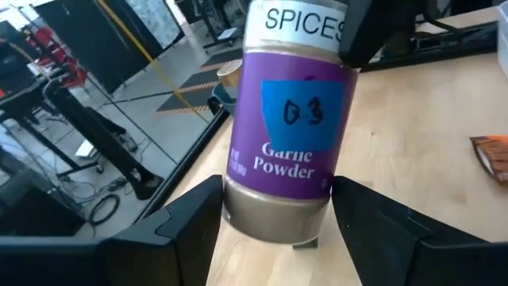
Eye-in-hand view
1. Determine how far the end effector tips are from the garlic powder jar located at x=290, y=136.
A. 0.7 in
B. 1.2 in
B
